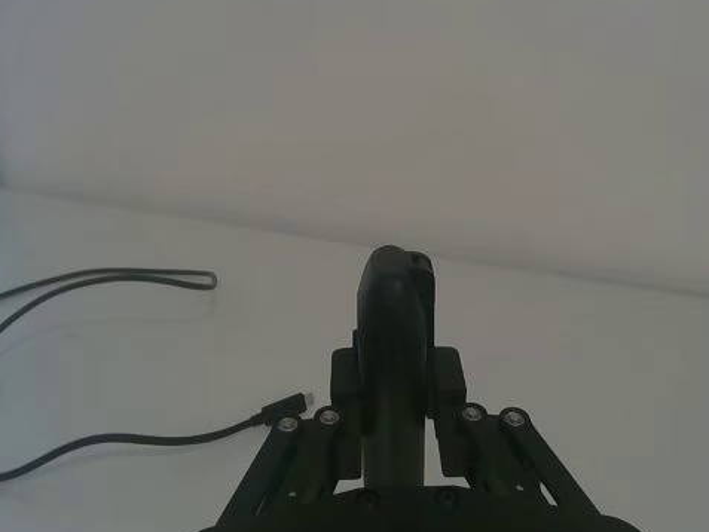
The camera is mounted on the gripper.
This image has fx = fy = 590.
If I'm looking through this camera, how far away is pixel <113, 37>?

670 millimetres

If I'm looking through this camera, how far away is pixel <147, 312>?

519 millimetres

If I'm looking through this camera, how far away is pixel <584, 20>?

500 millimetres

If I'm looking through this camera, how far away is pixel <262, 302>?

531 millimetres

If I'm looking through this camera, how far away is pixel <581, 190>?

571 millimetres

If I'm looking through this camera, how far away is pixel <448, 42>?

548 millimetres

